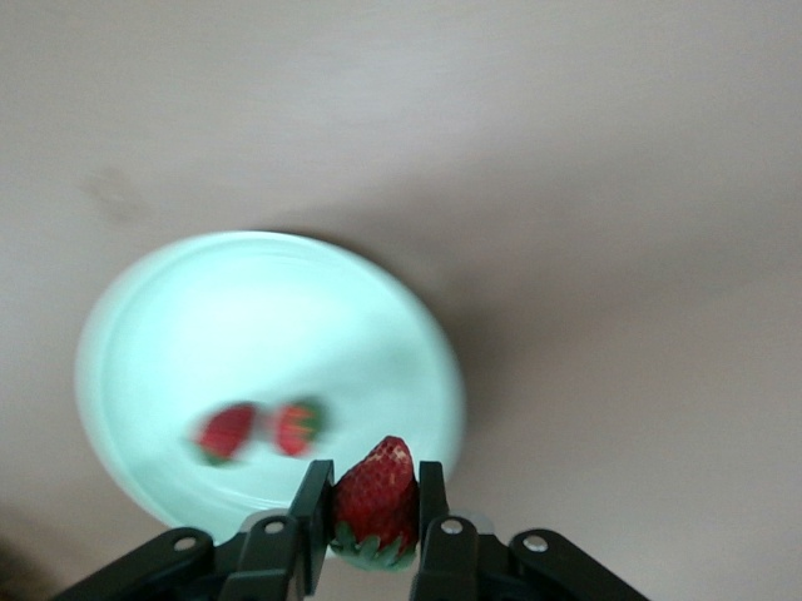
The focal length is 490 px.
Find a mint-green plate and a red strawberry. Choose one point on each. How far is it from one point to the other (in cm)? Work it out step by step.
Mint-green plate: at (266, 318), depth: about 26.6 cm
Red strawberry: at (223, 432), depth: about 26.2 cm
Difference across the image: about 6.6 cm
Depth difference = 26.6 - 26.2 = 0.4 cm
Distance = sqrt(difference across the image^2 + depth difference^2) = sqrt(6.6^2 + 0.4^2) = 6.6 cm
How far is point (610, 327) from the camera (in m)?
0.269
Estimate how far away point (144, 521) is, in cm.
31.3
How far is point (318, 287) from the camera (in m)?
0.259
